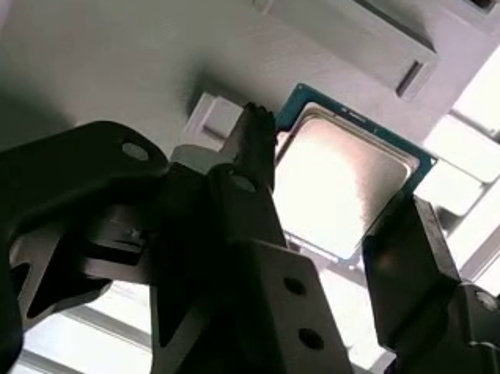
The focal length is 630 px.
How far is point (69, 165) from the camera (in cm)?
10.2
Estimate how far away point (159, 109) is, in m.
0.215
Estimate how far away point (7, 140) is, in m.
0.198
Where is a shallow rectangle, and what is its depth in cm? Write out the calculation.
Pixel: (360, 38)
Edges: (332, 53), (361, 4)
Span in the image = √((361 - 332)² + (53 - 4)²) = 57 px
Physical span ≈ 1.8 cm
Distance = focal length × physical span / span in the image = 630 × 1.8 / 57 = 19.9 cm
